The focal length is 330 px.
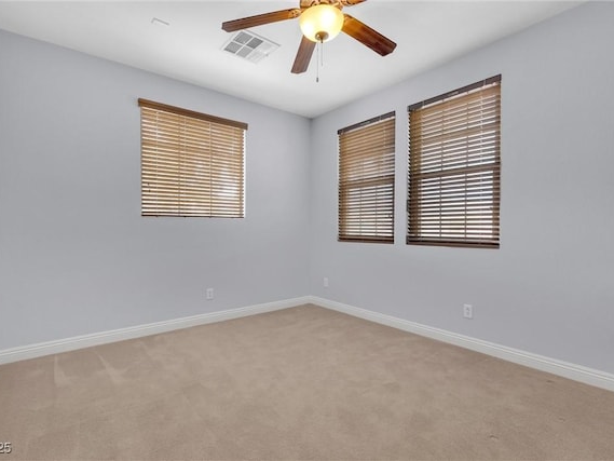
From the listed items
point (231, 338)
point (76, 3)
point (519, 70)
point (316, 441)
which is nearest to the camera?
point (316, 441)

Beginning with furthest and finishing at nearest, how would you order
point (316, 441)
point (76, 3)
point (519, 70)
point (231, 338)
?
1. point (231, 338)
2. point (519, 70)
3. point (76, 3)
4. point (316, 441)

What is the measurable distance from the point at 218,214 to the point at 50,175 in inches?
63.2

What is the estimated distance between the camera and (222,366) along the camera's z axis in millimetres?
2546

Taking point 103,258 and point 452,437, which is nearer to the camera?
point 452,437

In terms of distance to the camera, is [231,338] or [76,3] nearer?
[76,3]

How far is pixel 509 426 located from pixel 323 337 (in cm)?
174

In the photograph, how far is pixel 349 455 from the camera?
1564mm

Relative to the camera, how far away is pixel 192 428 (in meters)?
1.75

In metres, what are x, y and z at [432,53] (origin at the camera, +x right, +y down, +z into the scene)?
(1.12, -1.59, 2.98)

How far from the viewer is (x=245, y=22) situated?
192 centimetres

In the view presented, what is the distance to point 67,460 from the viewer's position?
1.47 m

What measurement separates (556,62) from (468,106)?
2.20ft

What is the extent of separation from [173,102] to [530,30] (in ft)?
10.7

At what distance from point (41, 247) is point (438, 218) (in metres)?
3.59

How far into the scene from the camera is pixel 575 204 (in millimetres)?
2437

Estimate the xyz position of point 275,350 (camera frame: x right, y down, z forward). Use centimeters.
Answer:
(-28, 107, 291)

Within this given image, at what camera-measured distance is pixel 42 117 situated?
2678 millimetres

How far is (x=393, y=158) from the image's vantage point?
3705mm

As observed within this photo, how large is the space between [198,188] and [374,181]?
6.73ft

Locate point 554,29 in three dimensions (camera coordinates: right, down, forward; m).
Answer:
(1.85, -1.51, 2.53)

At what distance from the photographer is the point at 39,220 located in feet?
8.75
